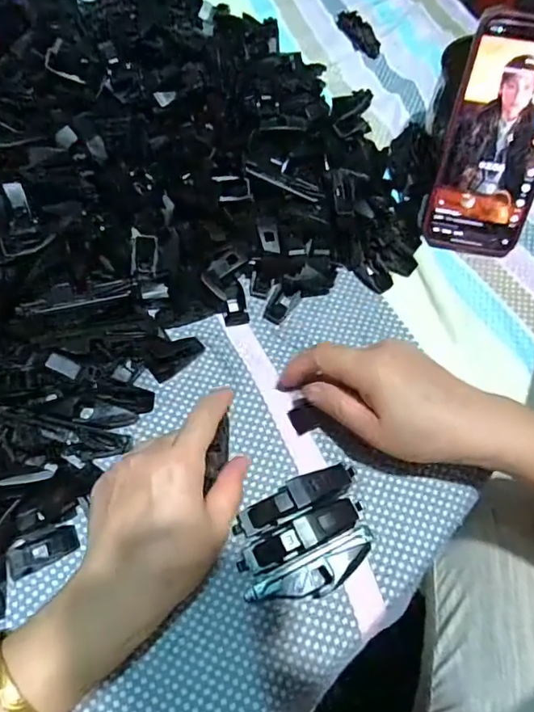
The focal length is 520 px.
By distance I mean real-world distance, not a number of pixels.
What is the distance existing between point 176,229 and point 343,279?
0.135 m

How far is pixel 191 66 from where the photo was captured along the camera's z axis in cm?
43.5

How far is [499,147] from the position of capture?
0.394 meters

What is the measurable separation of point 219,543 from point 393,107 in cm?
44.0

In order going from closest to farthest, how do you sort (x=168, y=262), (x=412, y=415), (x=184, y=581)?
(x=184, y=581) → (x=412, y=415) → (x=168, y=262)

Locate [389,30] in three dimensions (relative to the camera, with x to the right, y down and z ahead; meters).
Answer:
(0.138, -0.367, 0.586)

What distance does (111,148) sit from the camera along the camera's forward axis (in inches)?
15.90

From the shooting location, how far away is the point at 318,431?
1.150 feet

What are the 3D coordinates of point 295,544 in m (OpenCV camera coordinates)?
(0.016, 0.108, 0.296)

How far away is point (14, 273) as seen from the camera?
1.132 feet

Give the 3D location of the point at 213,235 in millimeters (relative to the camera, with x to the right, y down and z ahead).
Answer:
(-41, -93, 399)

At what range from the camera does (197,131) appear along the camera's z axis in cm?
42.2

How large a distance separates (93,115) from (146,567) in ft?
1.122

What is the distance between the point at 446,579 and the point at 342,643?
0.640 feet

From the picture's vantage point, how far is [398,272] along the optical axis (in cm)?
41.2

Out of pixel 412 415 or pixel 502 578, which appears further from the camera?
pixel 502 578

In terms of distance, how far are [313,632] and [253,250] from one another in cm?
26.7

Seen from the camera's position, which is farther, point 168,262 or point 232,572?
point 168,262

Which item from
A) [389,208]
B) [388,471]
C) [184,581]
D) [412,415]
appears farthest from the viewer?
[389,208]

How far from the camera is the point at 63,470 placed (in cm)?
32.7

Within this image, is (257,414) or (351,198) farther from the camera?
(351,198)

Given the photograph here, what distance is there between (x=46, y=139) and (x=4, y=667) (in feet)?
1.136

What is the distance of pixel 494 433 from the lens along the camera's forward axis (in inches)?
11.32
